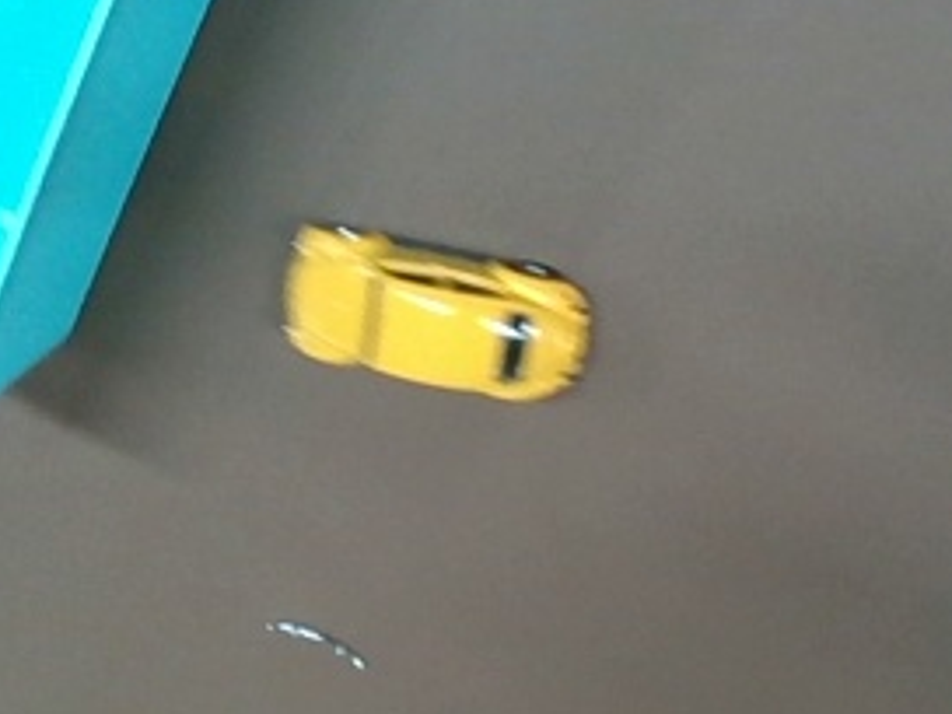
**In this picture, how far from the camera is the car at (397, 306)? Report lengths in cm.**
Depth: 48.4 cm.

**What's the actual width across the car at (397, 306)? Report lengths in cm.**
4.9 cm wide.

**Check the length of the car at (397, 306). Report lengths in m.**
0.110 m.

